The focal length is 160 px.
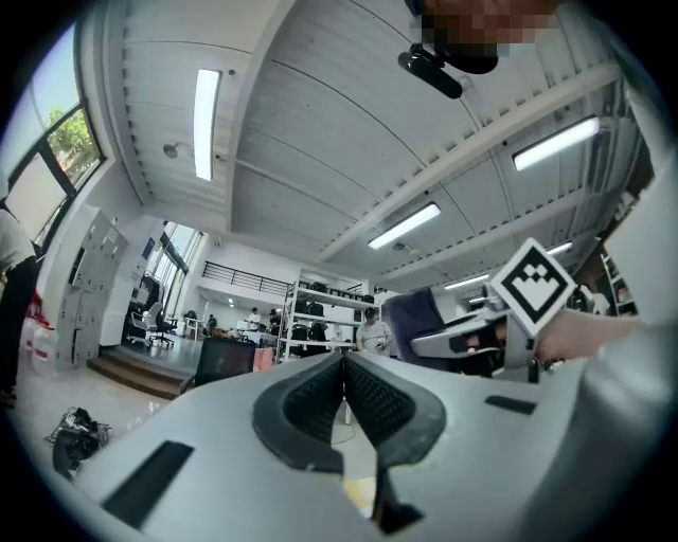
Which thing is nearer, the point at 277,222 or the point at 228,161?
the point at 228,161

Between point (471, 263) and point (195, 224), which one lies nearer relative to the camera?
point (195, 224)

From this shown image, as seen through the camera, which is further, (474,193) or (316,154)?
(474,193)

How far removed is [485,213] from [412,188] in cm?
150.4

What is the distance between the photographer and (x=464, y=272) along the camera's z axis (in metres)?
3.852

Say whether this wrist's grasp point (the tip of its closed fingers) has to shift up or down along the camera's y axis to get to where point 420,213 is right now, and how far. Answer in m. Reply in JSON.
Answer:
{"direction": "up", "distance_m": 0.765}

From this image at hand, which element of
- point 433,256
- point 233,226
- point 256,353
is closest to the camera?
point 256,353

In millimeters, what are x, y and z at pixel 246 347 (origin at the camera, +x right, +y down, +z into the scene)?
(-872, 702, 1271)

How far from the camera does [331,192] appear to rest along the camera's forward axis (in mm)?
2019

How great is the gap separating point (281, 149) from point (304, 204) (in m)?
0.881

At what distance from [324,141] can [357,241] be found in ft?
6.305

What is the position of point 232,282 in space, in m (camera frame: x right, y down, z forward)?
(-4.649, 0.432, 6.104)

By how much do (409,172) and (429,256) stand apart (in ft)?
7.286

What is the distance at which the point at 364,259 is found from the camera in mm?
3711

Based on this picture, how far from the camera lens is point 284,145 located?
1411mm

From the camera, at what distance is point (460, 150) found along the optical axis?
117.1cm

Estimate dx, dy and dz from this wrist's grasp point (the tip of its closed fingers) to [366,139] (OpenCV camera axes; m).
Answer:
(0.248, -1.404, 1.223)

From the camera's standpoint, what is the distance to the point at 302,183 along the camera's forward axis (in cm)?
189.6

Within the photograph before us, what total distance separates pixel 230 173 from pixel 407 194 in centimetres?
212.6

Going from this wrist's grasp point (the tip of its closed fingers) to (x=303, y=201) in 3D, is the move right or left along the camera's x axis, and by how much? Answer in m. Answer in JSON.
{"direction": "left", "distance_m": 0.554}

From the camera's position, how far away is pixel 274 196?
82.80 inches

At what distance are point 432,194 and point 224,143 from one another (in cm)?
268.2

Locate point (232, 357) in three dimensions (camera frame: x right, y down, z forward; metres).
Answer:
(-0.953, 0.754, 1.153)

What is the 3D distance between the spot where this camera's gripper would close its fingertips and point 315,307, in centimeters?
271.6

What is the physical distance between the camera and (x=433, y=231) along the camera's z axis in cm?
255.6

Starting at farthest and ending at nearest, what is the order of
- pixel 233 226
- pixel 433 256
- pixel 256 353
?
pixel 433 256
pixel 233 226
pixel 256 353

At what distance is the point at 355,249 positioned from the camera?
131.52 inches
